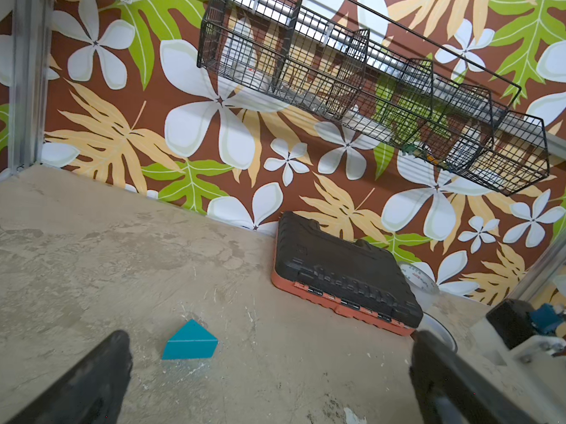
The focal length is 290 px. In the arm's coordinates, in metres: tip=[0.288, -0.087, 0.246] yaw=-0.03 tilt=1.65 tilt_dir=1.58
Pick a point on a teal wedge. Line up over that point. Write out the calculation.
Teal wedge: pixel (190, 342)
Going straight down, the gripper lands: below the picture
Offset right in the picture ≈ -0.011 m
Offset up in the picture ≈ 0.171 m
Picture right, in the arm's axes = (cos(yaw), sin(yaw)) = (cos(-0.03), sin(-0.03)) = (1.000, -0.030)
Picture up, in the arm's axes = (-sin(yaw), cos(yaw)) = (0.030, 1.000)
Move = offset right · picture right + offset up · picture up = -0.011 · (1.000, -0.030) + 0.171 · (0.030, 1.000) = (-0.006, 0.171) m
Target = tip + move = (0.288, -0.087) + (-0.006, 0.171) = (0.282, 0.084) m
Distance to move = √((-0.006)² + 0.171²) = 0.171 m
Lined up already (within 0.02 m)? 0.171 ≥ 0.02, so no
